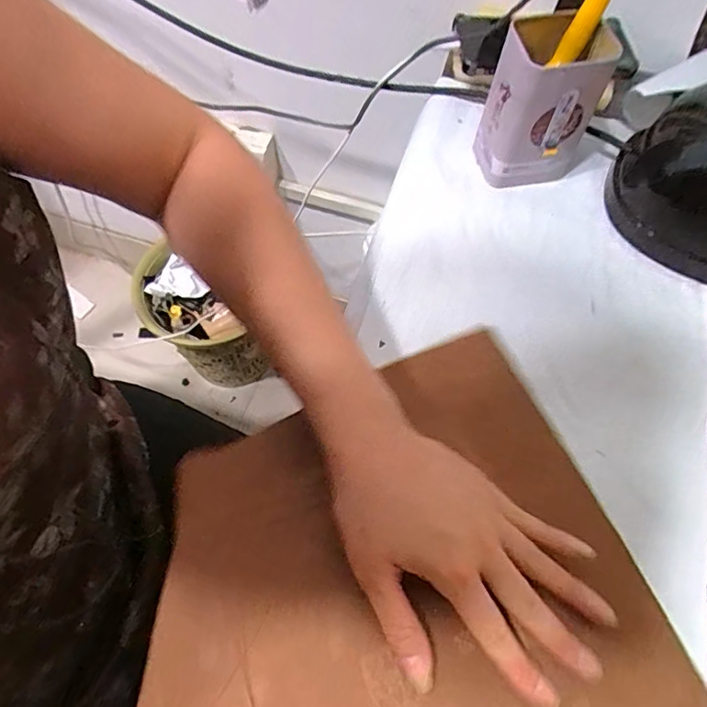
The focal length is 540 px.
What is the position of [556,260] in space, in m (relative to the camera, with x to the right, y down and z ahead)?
(0.160, -0.073, 0.423)

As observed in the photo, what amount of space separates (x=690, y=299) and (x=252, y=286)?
0.326 metres

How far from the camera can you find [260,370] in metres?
1.108

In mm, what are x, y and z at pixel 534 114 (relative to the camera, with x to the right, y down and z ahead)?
(134, -176, 396)

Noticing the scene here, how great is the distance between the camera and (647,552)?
335mm

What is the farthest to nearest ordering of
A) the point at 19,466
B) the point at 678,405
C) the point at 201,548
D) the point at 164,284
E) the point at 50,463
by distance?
the point at 164,284
the point at 678,405
the point at 201,548
the point at 50,463
the point at 19,466

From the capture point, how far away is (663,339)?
0.379m

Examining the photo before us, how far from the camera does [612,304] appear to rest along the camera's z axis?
15.76 inches

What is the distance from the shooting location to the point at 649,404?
1.182 feet

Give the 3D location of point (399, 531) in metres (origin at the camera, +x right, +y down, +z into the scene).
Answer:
(0.025, 0.095, 0.286)

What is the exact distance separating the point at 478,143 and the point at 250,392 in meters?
0.835

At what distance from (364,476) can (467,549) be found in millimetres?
67

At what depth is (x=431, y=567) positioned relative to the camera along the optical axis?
11.12 inches

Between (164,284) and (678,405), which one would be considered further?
(164,284)

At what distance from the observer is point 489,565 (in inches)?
11.45

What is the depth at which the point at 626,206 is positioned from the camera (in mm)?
426

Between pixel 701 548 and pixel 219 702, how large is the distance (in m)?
0.300

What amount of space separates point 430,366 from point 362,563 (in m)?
0.146

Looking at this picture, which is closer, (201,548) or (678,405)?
(201,548)

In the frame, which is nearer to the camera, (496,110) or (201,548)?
(201,548)

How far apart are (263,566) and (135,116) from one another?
27.3cm

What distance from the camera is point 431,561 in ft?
0.923

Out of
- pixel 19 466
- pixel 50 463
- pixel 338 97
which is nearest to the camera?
pixel 19 466
